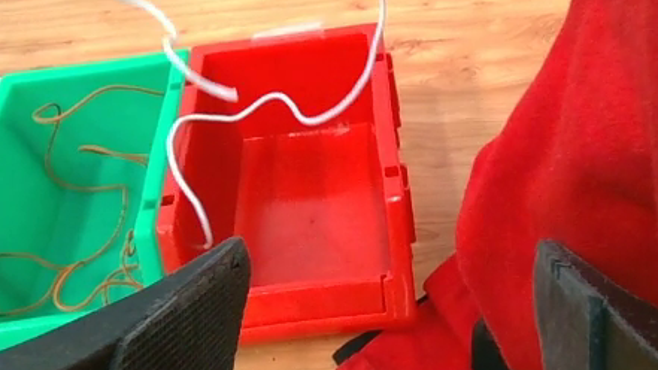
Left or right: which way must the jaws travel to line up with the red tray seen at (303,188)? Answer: Left
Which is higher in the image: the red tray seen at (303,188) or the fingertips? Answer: The red tray seen at (303,188)
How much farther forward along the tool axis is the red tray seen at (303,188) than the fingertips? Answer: ~7.1 in
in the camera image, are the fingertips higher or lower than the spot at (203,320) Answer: Higher
